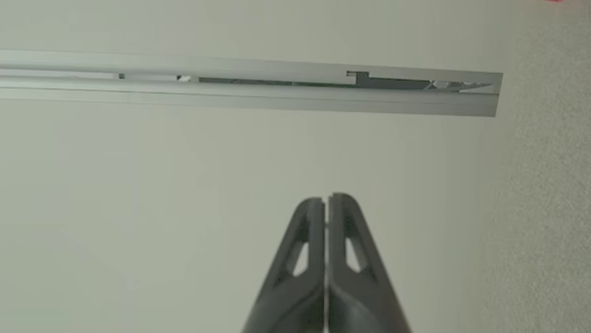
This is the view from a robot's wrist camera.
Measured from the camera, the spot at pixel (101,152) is 82.1 centimetres away.
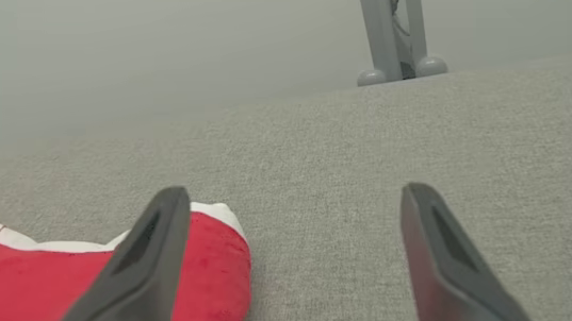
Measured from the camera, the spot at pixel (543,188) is 24.9 centimetres away.
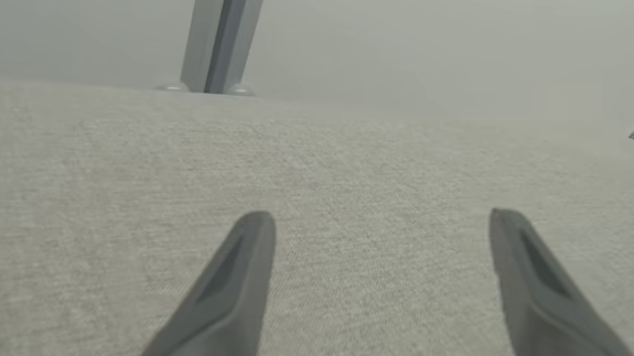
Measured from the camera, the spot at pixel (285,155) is 23.6 centimetres away.
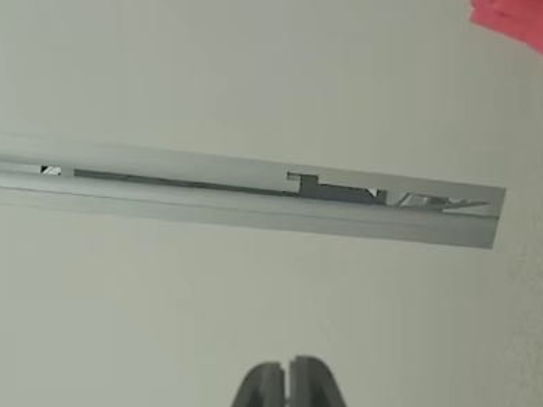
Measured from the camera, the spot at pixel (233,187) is 77.5 centimetres away.
